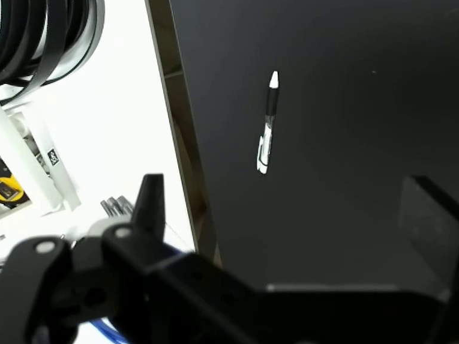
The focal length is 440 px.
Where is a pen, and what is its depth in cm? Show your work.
Location: (265, 140)
Opposite edges: (261, 173), (275, 71)
Size in pixels = √((275 − 261)² + (173 − 71)²) = 103 px
Actual size ≈ 13.2 cm
Distance from the camera = focal length × actual size / size in pixels = 440 × 13.2 / 103 = 56.4 cm
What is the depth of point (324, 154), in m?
0.551
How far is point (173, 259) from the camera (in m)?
0.097
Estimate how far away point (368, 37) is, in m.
0.498
